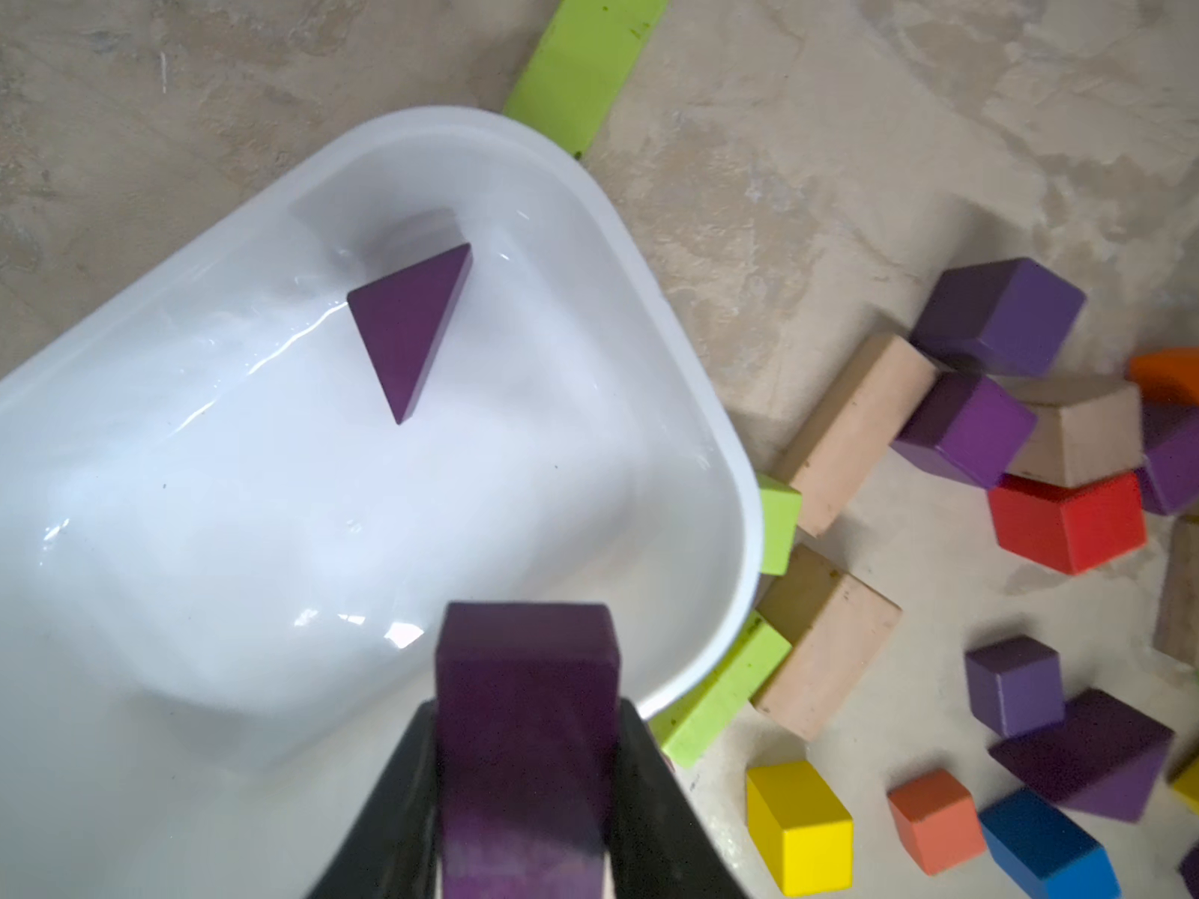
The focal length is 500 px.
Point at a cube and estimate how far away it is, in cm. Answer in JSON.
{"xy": [1072, 529], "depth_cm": 18.5}
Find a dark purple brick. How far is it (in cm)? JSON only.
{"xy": [1012, 672], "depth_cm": 20.8}
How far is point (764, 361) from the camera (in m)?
0.193
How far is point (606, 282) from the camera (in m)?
0.137
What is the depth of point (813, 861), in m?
0.198
